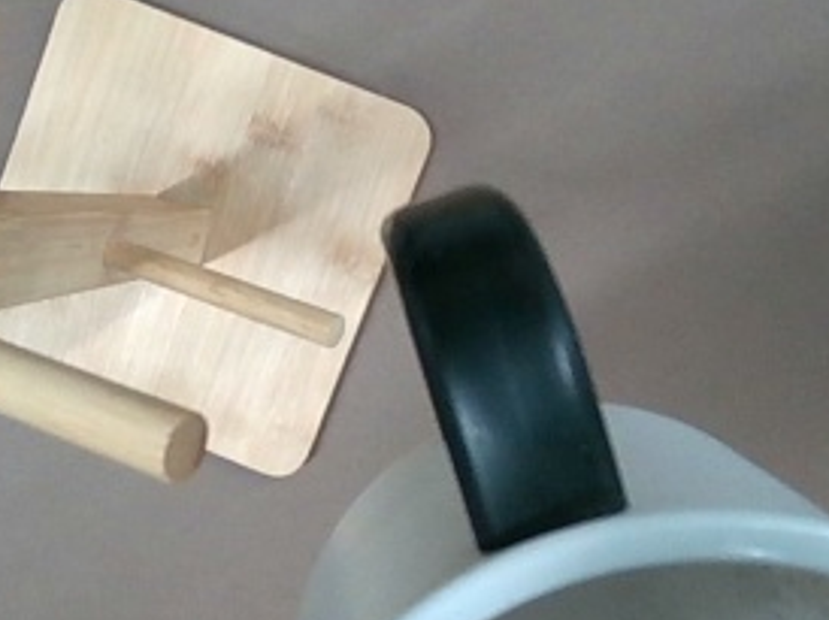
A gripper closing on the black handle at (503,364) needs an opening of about 1.6 centimeters.
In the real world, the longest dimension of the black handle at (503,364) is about 3.8 centimeters.
